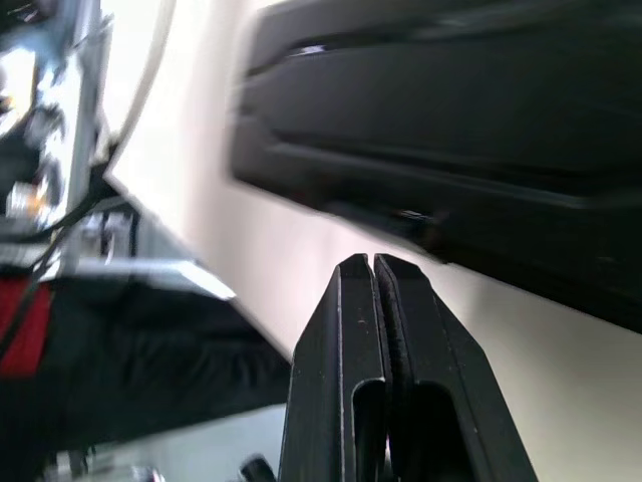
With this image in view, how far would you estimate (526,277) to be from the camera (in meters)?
0.077

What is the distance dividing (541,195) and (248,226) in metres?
0.168

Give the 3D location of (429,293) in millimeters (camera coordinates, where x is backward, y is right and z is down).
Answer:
(-72, 20, 10)

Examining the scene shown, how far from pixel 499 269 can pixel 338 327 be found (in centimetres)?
3.7

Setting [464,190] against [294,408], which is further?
[464,190]

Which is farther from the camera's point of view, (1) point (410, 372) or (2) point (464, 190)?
(2) point (464, 190)

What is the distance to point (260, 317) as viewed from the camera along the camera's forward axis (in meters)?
0.211

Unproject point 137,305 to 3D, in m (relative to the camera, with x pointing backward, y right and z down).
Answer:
(-0.790, -0.364, 0.129)

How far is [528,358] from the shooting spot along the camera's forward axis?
0.094 m

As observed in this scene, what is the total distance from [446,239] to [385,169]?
0.023m

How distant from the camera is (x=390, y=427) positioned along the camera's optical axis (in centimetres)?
6.1

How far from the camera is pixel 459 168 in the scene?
3.35 inches

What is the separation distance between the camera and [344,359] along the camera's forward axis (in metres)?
0.060

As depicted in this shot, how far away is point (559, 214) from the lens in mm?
73

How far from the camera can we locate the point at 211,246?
0.256 metres

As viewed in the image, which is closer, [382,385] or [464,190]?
[382,385]

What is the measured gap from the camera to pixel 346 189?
10.2 cm

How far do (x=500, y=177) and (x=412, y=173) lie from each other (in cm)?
1.9

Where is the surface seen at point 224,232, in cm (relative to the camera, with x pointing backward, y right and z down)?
(-24.3, -5.8, -0.5)

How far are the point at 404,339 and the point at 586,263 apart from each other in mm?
36
